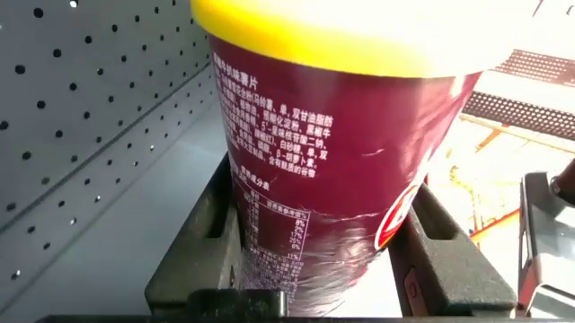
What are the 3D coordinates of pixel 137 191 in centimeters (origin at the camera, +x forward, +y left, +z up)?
(27.9, 14.3, -2.4)

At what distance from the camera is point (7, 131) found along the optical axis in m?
0.171

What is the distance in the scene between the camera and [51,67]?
183 mm

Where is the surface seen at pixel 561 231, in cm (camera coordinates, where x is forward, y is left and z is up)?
(42.1, -39.8, -9.4)

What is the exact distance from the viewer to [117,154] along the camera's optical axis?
25.9 cm

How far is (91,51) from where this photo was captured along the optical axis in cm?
20.6

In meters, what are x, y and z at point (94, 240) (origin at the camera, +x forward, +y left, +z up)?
(0.240, 0.159, -0.061)

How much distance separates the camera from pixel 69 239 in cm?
23.2

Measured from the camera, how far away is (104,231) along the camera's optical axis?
0.247 meters

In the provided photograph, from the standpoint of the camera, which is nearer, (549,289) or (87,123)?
(87,123)

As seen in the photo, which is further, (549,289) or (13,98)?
(549,289)

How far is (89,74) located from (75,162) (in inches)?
2.65

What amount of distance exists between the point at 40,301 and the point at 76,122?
0.127 metres

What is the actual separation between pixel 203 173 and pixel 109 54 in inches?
5.33

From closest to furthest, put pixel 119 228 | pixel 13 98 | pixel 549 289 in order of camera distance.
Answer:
pixel 13 98
pixel 119 228
pixel 549 289

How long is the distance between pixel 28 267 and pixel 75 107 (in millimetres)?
118

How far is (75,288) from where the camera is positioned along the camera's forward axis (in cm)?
21.0

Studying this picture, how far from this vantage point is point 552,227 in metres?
0.426

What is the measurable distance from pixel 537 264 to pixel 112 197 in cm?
51.5

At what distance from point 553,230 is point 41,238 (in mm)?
607

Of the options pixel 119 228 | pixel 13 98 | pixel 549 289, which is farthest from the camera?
pixel 549 289

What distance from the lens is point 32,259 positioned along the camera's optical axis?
207 millimetres

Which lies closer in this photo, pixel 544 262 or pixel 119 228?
pixel 119 228
